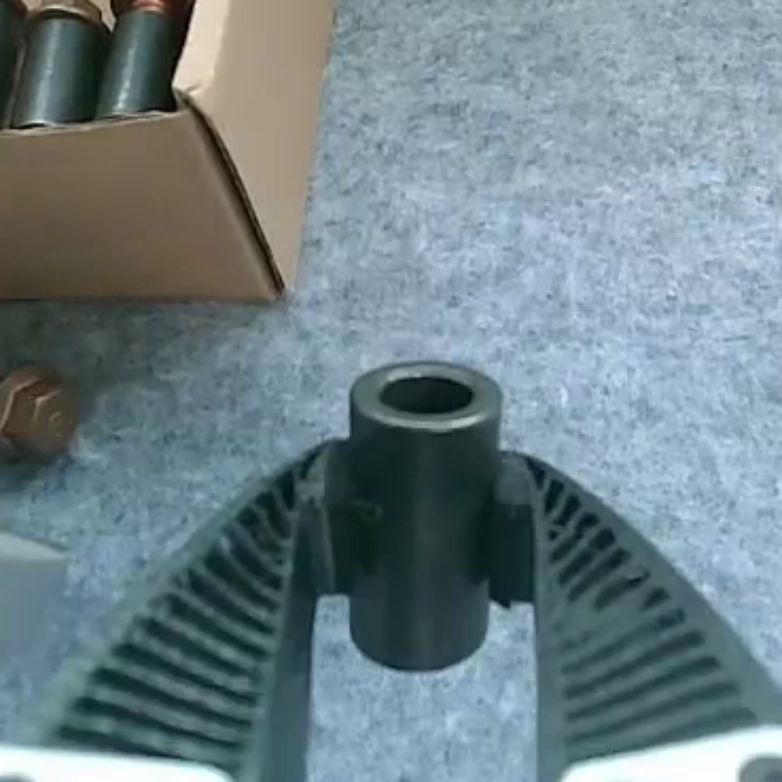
- Give an estimate of the overall length of the single dark grey cylindrical sleeve. I need it in millimeters.
- 39 millimeters
- Measure the width of the single dark grey cylindrical sleeve from the image. I need it in millimeters.
- 18 millimeters
